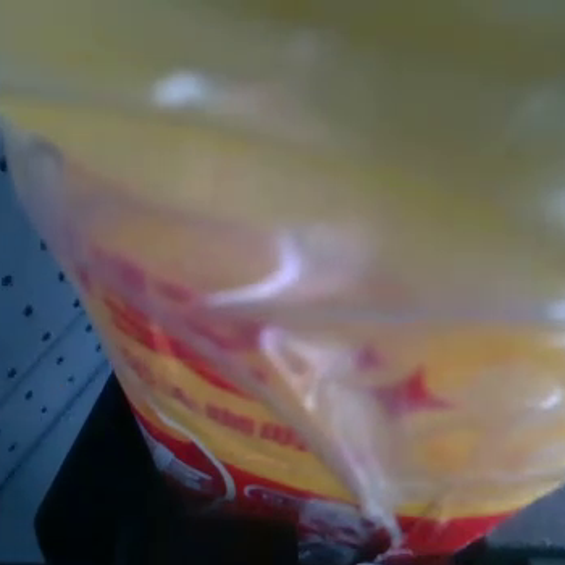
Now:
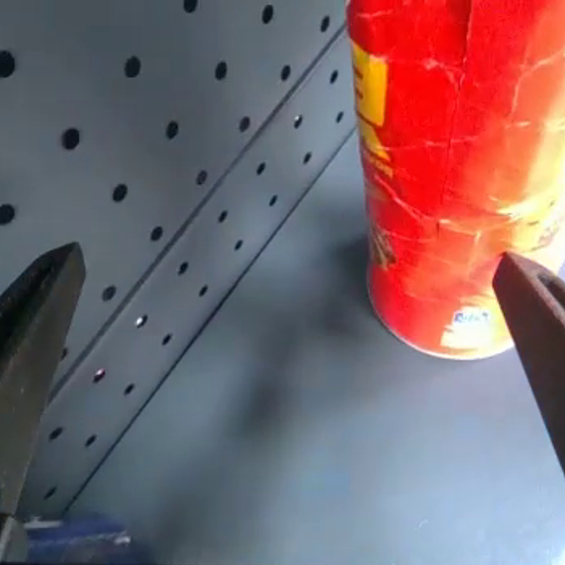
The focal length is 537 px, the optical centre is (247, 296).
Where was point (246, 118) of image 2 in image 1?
[77, 299]
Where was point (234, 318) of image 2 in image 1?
[65, 432]
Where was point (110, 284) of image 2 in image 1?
out of view
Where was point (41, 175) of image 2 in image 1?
out of view
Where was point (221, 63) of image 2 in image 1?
[62, 271]
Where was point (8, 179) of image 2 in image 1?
out of view
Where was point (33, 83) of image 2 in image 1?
out of view
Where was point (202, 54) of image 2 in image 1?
[49, 268]
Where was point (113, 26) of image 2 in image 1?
out of view
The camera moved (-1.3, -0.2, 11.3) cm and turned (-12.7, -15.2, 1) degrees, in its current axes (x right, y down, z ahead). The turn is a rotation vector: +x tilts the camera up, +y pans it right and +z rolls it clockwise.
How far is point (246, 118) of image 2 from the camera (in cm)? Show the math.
Match in image 1: (77, 299)
Lens distortion: small
With the camera's turn undone = (77, 299) rotated by (12.7, 15.2, -1) degrees = (222, 182)
Shift in y = 182 - 118 = 64 px
Pixels from centre = 182 - 296 = -114 px
Depth = (focal length * move down - pixels from centre * move ahead) / shift = (537 * (-0.2) - (-114) * 11.3) / 64 = (-107.4 - (-1288.2)) / 64 = 1180.8 / 64 = 18.4 cm
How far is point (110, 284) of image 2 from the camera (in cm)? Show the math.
Match in image 1: out of view, so can't triangulate
Depth by eye: about 16.6 cm
